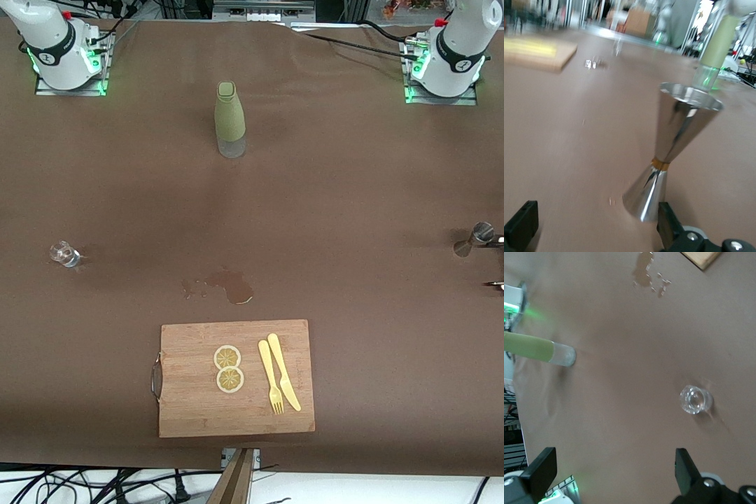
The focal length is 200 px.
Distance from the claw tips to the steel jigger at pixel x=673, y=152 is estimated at 7.3 cm.
